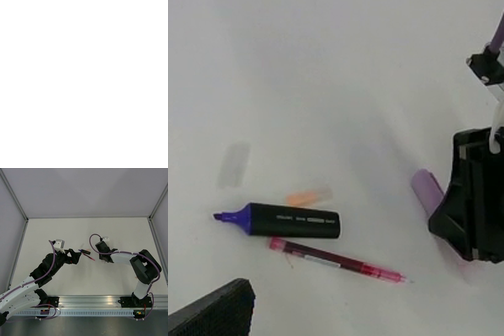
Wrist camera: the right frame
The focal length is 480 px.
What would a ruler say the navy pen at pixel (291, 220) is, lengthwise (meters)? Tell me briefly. It's about 0.099 m long.
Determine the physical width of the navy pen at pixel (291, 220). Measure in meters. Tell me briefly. About 0.025 m, judging by the image.
